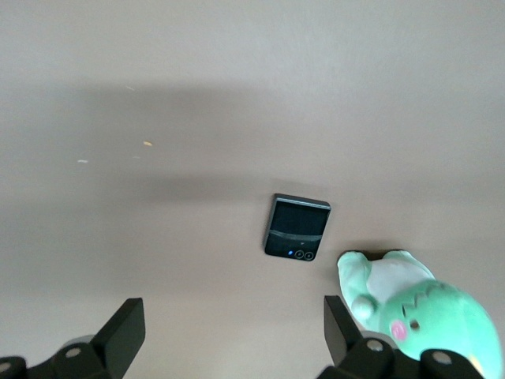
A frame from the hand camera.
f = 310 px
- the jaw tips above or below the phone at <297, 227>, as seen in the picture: Below.
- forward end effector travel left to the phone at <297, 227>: 23 cm.
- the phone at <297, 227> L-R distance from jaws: 7 cm to the right.
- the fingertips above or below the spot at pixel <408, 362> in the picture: Above.
